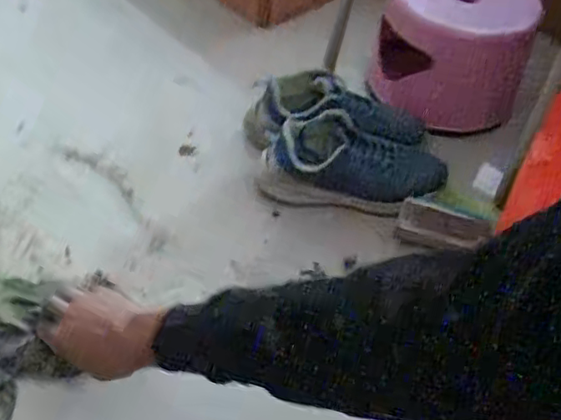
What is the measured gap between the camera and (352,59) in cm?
125.9

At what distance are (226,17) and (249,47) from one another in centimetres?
7.1

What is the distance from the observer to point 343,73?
1337mm

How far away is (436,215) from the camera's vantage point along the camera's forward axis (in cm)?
78.1

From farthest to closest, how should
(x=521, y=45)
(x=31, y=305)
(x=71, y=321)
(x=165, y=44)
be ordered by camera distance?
(x=165, y=44)
(x=521, y=45)
(x=31, y=305)
(x=71, y=321)

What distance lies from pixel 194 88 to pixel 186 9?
0.252m

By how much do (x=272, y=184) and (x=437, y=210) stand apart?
0.218 m

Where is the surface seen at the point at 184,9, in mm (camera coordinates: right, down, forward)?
(-181, -380, 1235)

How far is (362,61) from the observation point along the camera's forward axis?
1.256m

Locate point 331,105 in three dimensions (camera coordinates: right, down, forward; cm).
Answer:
(6.7, -13.7, 83.0)

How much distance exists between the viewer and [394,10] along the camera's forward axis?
38.49 inches

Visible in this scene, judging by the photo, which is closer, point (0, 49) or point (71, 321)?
point (71, 321)

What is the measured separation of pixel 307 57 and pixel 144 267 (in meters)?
0.625

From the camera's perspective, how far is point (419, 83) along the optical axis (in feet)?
3.241

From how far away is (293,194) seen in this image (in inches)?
32.83

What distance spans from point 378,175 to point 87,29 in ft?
1.877

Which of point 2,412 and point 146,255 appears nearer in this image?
point 2,412

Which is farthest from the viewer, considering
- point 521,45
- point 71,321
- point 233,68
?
point 233,68

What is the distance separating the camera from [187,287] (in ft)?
2.609

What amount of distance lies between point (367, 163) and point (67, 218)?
0.399 m

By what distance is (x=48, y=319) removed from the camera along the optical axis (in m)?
0.656

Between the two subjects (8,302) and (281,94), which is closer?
(8,302)

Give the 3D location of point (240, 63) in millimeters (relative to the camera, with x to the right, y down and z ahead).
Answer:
(-78, -295, 1292)
